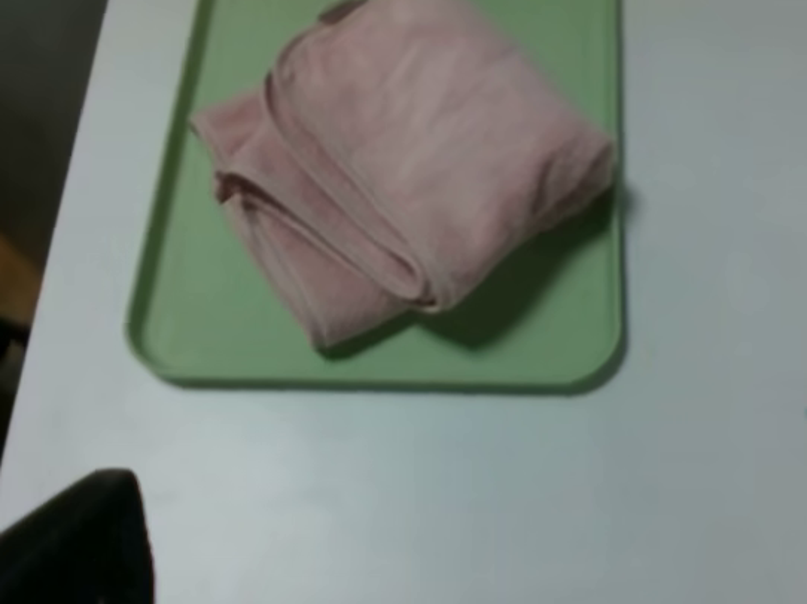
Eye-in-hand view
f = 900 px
<question>Compared to 30 cm, is the towel wider?</question>
<answer>No.</answer>
<question>In this image, which is closer: the tray or the towel?</question>
<answer>The towel.</answer>
